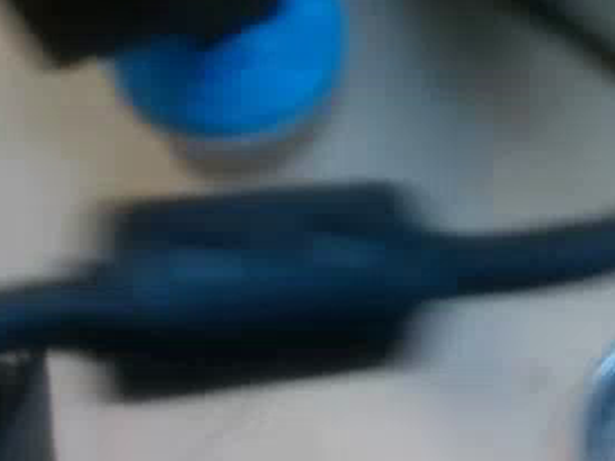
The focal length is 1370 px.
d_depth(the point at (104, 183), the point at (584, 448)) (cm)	6.8
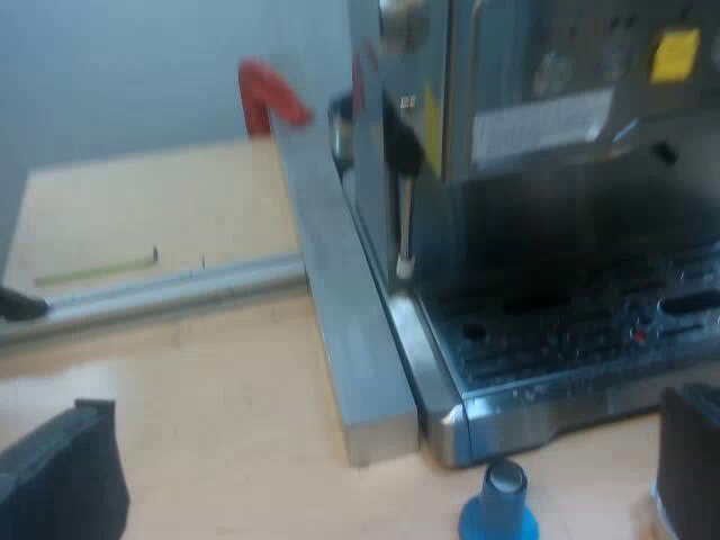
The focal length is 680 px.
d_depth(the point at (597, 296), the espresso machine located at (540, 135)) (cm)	18.5
